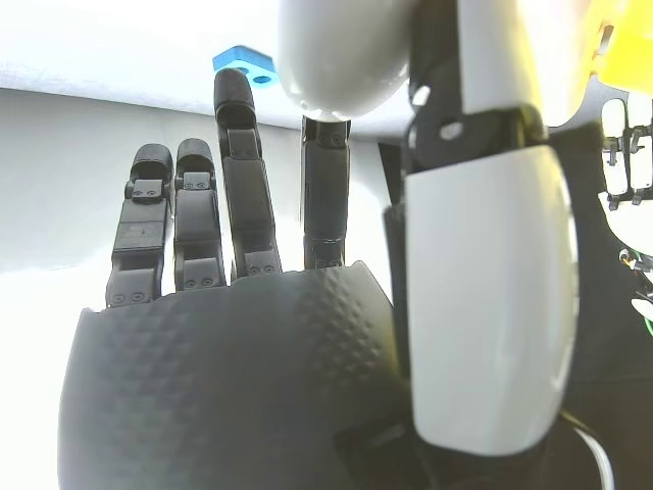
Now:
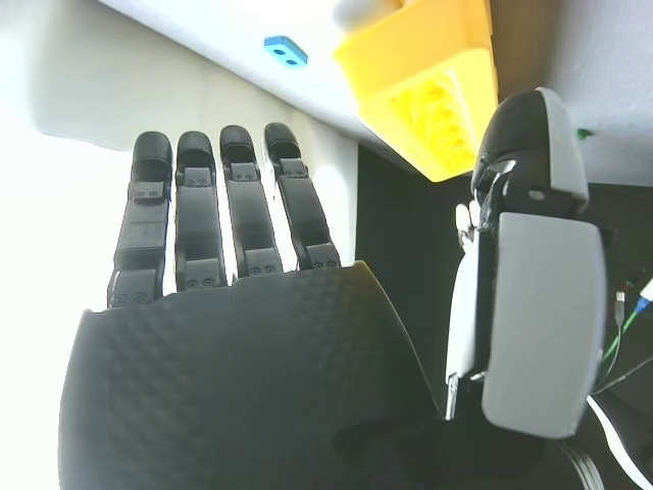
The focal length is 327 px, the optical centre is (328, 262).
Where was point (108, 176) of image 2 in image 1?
[80, 301]
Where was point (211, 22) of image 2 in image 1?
[135, 63]
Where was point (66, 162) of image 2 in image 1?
[23, 305]
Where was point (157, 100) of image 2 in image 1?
[112, 184]
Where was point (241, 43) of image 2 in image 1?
[187, 76]
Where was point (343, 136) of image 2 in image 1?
[356, 141]
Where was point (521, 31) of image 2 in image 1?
out of view
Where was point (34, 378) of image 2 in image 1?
out of view
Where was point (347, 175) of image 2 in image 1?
[373, 184]
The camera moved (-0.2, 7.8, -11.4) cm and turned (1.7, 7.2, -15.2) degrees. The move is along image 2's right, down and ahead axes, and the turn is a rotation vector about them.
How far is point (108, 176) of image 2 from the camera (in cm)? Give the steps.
Match in image 1: (80, 301)
Lens distortion: too large to triangulate
Estimated depth ≈ 36.2 cm
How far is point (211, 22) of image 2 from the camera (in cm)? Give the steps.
Match in image 1: (135, 63)
Lens distortion: too large to triangulate
Estimated depth ≈ 32.6 cm
